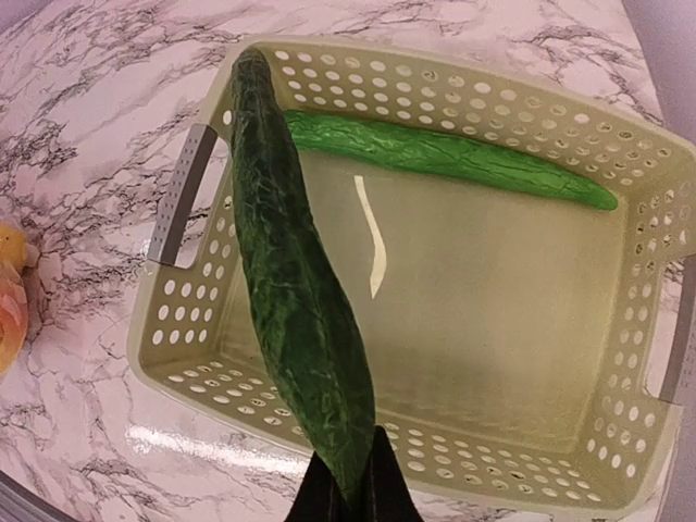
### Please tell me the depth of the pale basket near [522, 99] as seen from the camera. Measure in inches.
Approximately 6.9 in

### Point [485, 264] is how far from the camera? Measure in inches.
Approximately 9.2 in

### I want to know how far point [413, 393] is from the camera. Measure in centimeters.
Approximately 22.9 cm

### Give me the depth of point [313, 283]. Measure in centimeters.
Approximately 9.6 cm

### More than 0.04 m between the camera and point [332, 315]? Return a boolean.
True

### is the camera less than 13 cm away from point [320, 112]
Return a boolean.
False

